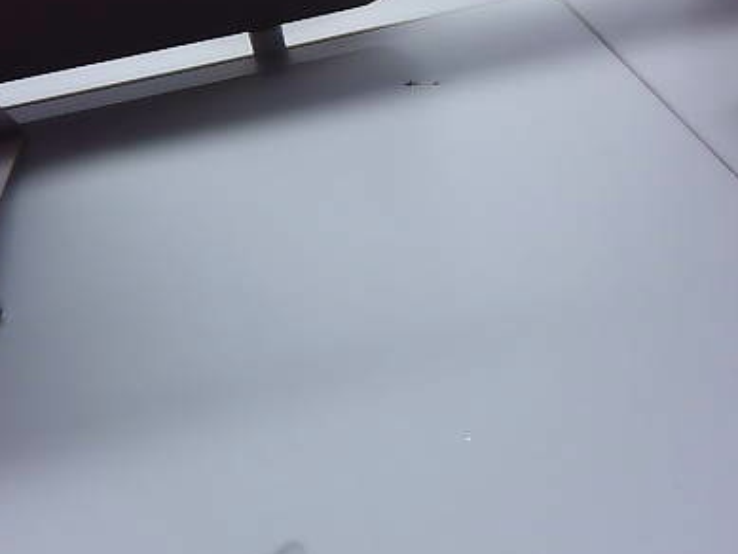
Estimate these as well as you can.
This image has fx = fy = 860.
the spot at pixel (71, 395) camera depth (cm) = 34
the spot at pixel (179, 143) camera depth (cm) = 51
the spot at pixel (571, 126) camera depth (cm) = 45
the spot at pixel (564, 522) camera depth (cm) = 26
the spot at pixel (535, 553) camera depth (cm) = 25
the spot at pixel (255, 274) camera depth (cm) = 39
